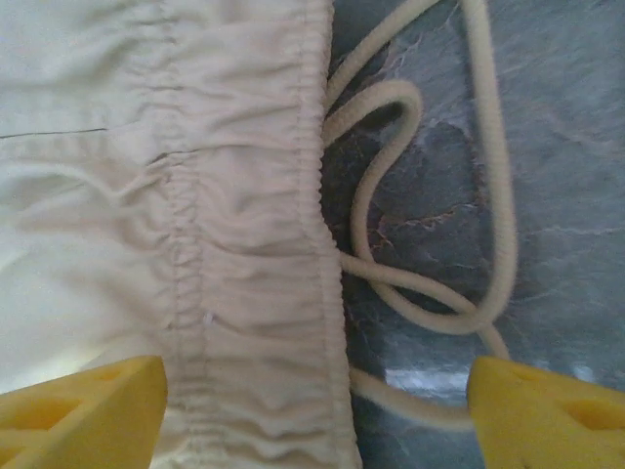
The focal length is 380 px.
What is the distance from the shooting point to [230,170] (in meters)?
0.102

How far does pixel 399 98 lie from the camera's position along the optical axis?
0.111 meters

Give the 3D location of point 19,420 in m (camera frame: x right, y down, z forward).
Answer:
(-0.053, 0.034, 0.068)

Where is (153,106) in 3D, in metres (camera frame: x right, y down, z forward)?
(-0.045, -0.035, 0.105)

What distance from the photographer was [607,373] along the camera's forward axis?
0.362ft

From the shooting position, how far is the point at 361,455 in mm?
138

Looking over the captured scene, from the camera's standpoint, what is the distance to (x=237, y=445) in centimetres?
10.5

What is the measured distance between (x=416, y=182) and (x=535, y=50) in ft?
0.151

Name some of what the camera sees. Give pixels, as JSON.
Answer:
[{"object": "looped cream drawstring cord", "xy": [361, 207]}]

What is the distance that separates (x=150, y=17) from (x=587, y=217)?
0.427ft

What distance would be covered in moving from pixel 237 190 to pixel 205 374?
51 mm

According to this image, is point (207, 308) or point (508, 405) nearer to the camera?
point (508, 405)

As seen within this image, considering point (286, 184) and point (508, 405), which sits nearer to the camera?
point (508, 405)

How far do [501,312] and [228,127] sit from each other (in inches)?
3.79

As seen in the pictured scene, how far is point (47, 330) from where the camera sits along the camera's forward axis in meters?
0.120

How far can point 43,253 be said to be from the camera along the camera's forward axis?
0.117 meters

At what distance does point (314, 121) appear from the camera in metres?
0.097
